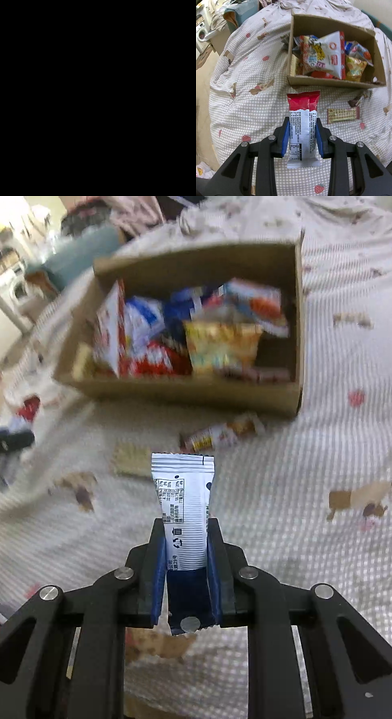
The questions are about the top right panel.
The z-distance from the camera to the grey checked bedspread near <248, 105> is 8.3 in.
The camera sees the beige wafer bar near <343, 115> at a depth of 7.9 in.
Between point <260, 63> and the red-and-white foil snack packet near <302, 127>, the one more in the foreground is the red-and-white foil snack packet near <302, 127>.
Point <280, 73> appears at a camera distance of 9.8 in.
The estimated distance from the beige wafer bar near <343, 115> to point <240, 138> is 10.0 in.
